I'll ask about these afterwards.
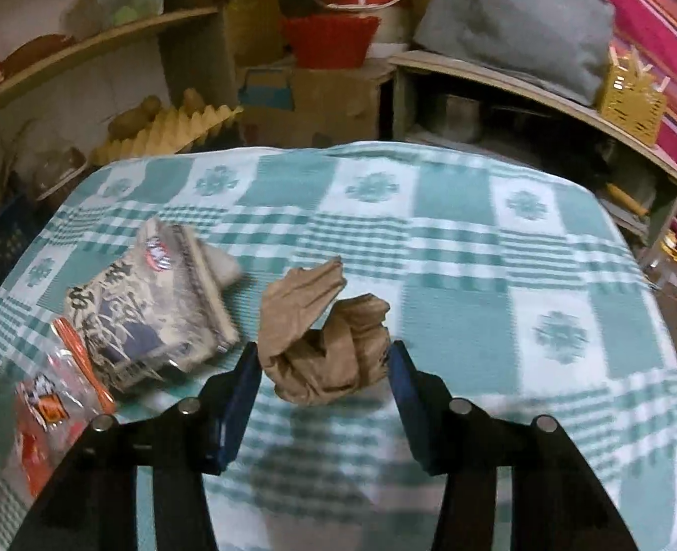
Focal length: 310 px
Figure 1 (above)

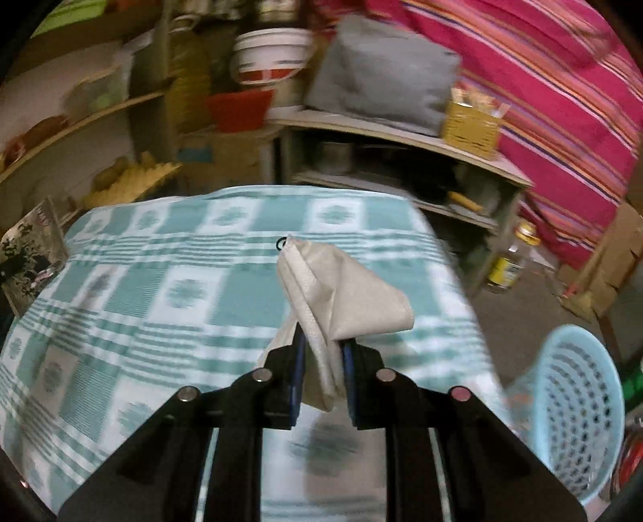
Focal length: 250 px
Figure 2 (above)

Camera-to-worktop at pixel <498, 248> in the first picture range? 8.8 in.
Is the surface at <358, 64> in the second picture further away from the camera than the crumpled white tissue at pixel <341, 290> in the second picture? Yes.
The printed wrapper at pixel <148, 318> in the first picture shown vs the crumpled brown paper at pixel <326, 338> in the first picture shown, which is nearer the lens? The crumpled brown paper.
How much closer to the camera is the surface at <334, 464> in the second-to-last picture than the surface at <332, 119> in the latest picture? 21.0 in.
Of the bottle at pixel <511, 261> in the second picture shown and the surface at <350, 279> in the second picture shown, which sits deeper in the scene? The bottle at pixel <511, 261> in the second picture shown.
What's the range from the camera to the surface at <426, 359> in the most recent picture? 7.8 in.
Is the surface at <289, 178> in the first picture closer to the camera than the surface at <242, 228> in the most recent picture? Yes.
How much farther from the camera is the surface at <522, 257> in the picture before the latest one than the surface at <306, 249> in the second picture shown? 3.5 in.
